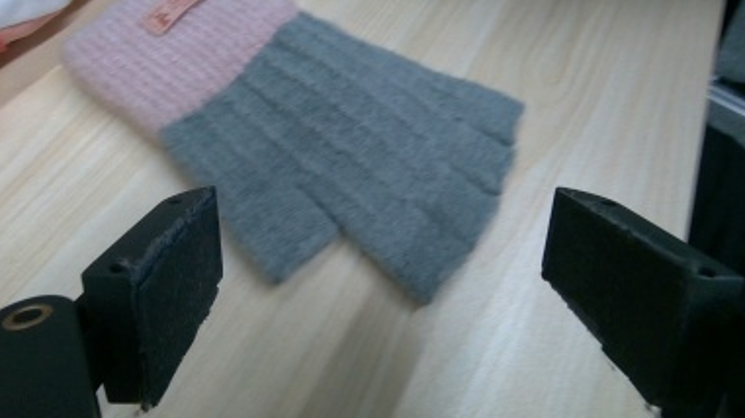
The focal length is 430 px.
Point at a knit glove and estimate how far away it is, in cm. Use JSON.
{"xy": [345, 141], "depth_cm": 15.7}
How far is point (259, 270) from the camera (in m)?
0.138
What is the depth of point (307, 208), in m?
0.145
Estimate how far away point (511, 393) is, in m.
0.132
